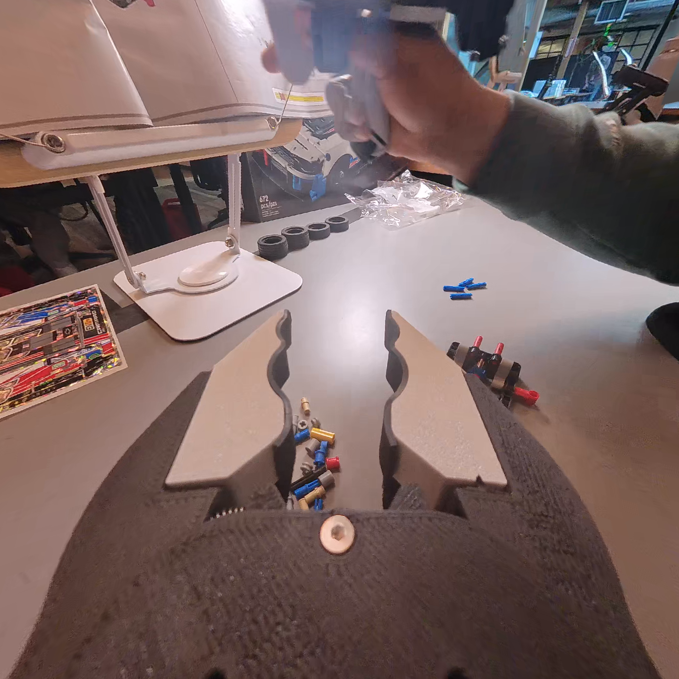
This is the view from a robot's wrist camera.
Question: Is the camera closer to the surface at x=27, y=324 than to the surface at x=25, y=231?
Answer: yes

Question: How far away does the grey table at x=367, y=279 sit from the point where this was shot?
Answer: about 37.1 centimeters

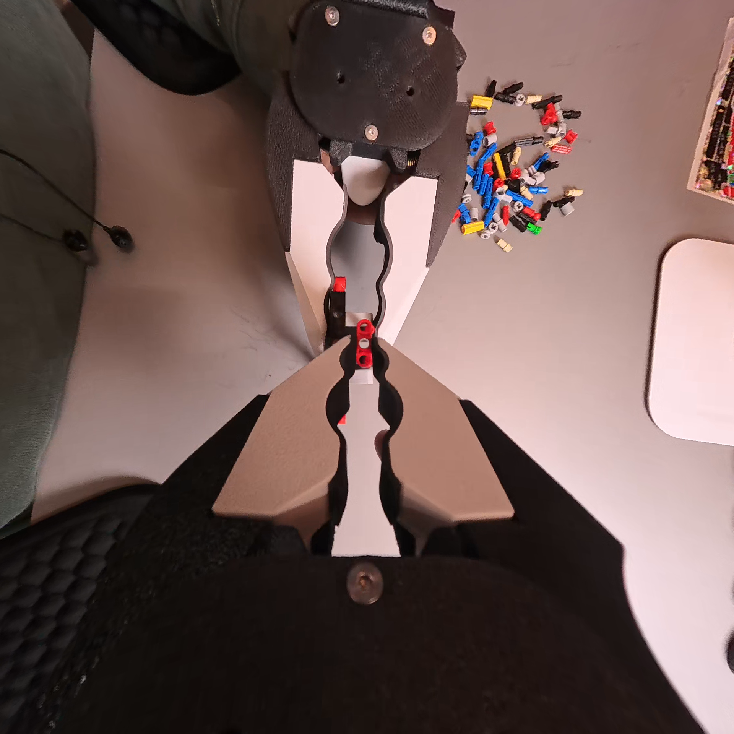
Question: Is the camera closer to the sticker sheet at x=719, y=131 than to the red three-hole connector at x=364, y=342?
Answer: no

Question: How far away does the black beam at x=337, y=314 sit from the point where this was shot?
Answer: about 15.9 centimeters

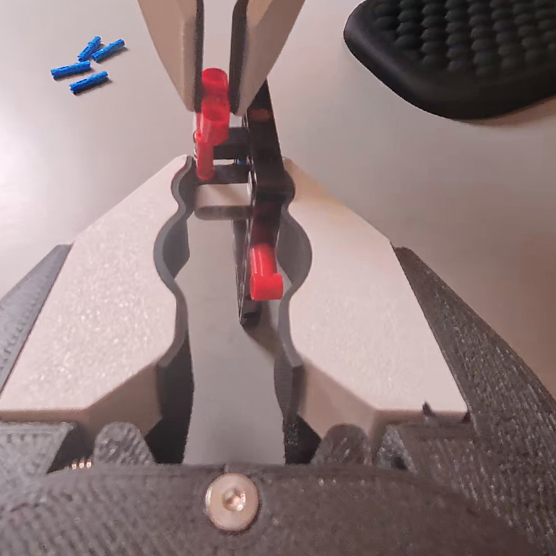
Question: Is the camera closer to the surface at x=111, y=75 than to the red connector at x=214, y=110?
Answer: no

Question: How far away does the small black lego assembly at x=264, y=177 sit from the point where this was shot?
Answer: about 11.1 centimeters

